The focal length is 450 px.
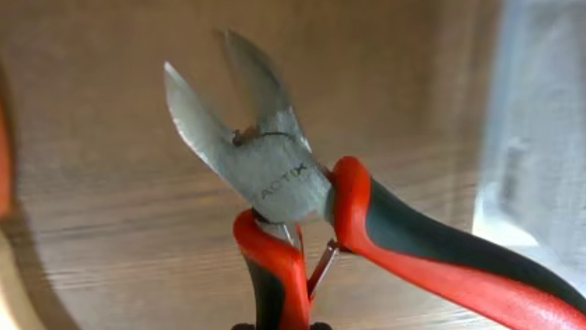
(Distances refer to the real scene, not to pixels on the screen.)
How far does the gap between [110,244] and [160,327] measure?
4.9 centimetres

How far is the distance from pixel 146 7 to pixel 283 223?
12.3 centimetres

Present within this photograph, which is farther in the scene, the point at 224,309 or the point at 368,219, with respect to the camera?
the point at 224,309

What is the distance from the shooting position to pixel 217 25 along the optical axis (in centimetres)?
17.4

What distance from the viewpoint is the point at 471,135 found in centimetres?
20.0

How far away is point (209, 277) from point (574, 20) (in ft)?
0.559

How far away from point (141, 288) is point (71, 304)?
3.3cm

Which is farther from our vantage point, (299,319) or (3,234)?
(3,234)

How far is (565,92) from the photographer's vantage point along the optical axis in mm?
138

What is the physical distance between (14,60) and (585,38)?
0.629 feet

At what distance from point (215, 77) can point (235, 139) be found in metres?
0.111

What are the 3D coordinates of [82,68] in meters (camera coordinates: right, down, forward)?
(-0.081, -0.037, 0.174)

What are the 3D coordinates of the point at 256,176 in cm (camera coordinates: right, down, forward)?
(-0.6, 0.2, 7.6)

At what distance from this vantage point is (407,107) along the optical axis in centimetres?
19.3

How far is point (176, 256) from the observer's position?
20.2 cm

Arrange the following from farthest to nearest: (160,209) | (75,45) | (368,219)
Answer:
(160,209)
(75,45)
(368,219)

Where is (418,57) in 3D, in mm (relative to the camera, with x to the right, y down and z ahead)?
(51, -43, 187)

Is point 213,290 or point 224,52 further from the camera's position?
point 213,290

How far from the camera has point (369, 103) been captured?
19.1cm

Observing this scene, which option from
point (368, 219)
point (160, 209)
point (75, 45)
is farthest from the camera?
point (160, 209)

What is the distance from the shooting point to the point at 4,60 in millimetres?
169

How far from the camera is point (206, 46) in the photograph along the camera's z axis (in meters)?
0.176

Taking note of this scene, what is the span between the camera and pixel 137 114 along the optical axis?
0.181m
